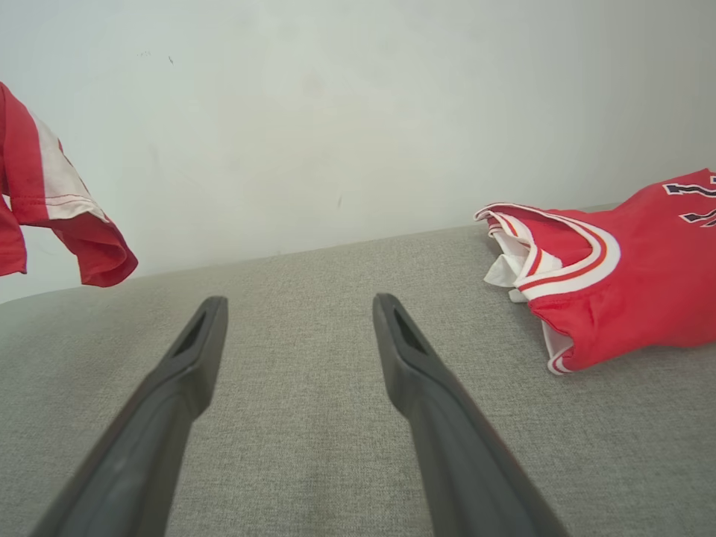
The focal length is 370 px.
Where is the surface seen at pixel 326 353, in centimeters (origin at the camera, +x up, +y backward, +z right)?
(-5.8, -24.8, -2.2)

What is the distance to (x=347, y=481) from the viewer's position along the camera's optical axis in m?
0.177

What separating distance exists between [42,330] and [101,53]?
0.364 metres

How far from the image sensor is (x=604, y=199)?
51.8 centimetres

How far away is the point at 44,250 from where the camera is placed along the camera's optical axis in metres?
0.588

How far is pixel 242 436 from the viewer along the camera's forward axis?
7.99 inches

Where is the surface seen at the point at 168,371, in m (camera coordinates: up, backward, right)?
(-0.022, -0.073, -0.040)

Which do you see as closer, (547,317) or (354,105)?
(547,317)

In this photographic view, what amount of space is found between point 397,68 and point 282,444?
428 millimetres

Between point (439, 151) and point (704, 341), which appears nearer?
point (704, 341)

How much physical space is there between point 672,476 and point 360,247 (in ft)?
0.950

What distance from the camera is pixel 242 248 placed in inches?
22.53

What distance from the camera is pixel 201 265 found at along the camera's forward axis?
0.586m

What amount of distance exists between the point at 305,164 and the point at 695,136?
0.484m

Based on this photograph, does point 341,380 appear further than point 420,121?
No

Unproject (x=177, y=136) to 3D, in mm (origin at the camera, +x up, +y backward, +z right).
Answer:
(187, -487, -254)

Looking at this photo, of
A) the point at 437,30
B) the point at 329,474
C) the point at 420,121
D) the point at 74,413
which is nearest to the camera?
the point at 329,474

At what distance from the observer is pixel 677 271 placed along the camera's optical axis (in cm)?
22.0

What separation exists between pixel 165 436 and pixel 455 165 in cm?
49.7

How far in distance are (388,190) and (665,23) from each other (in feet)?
1.148

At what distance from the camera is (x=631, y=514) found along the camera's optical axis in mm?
153

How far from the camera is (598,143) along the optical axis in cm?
48.3

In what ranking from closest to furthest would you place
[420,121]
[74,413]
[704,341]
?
[704,341] → [74,413] → [420,121]
